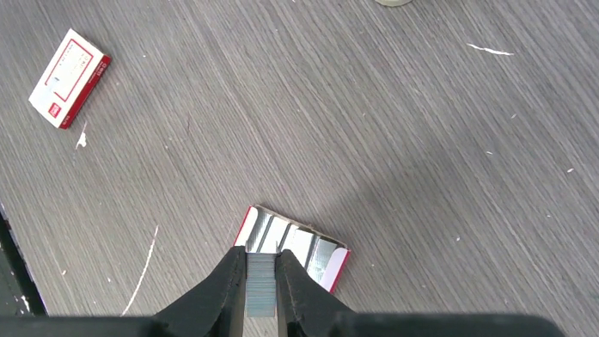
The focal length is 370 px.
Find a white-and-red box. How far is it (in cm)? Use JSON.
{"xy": [77, 64], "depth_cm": 28.1}
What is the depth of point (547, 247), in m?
0.211
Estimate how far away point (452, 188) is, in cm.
22.4
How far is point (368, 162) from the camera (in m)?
0.237
